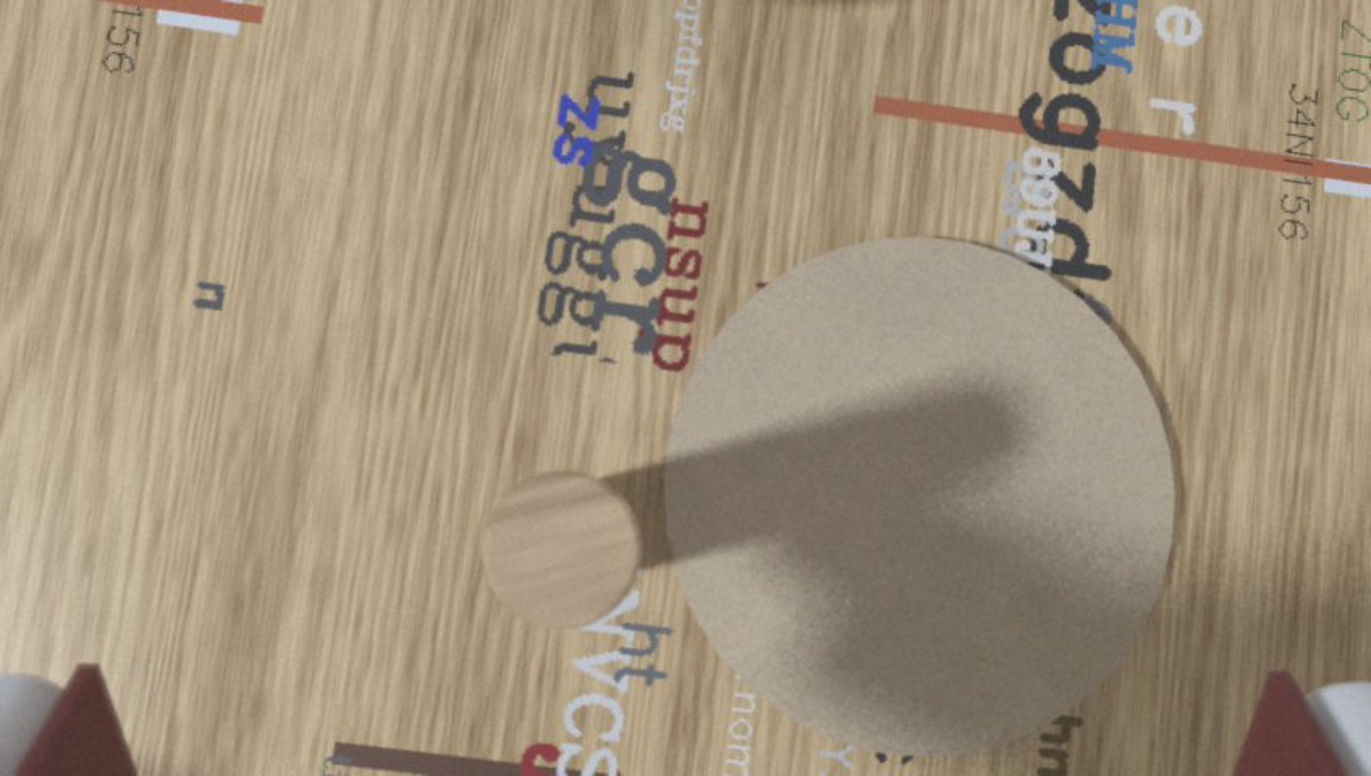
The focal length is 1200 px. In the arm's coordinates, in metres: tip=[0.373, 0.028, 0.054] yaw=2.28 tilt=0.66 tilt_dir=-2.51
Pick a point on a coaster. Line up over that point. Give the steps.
Coaster: at (919, 497)
Going straight down, the gripper lands at: (650, 635)
Error right in the image ≈ 0.047 m
Error up in the image ≈ 0.024 m
Image right, in the arm's axes = (cos(yaw), sin(yaw)) = (cos(2.28), sin(2.28)) = (-0.651, 0.759)
Image up, in the arm's axes = (-sin(yaw), cos(yaw)) = (-0.759, -0.651)
Move = error right × image right + error up × image up = 0.047 × (-0.651, 0.759) + 0.024 × (-0.759, -0.651) = (-0.049, 0.020) m
New position = tip + move = (0.373, 0.028) + (-0.049, 0.020) = (0.324, 0.048) m
Length of the move = √((-0.049)² + 0.020²) = 0.053 m
Lined up before moving (within 0.02 m)? 0.053 ≥ 0.02, so no
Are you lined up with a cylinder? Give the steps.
Cylinder: at (561, 550)
Going straight down, the gripper lands at: (650, 635)
Error right in the image ≈ -0.012 m
Error up in the image ≈ 0.017 m
Image right, in the arm's axes = (cos(yaw), sin(yaw)) = (cos(2.28), sin(2.28)) = (-0.651, 0.759)
Image up, in the arm's axes = (-sin(yaw), cos(yaw)) = (-0.759, -0.651)
Move = error right × image right + error up × image up = -0.012 × (-0.651, 0.759) + 0.017 × (-0.759, -0.651) = (-0.005, -0.020) m
New position = tip + move = (0.373, 0.028) + (-0.005, -0.020) = (0.368, 0.008) m
Length of the move = √((-0.005)² + (-0.020)²) = 0.021 m
Lined up (within 0.02 m)? 0.021 ≥ 0.02, so no
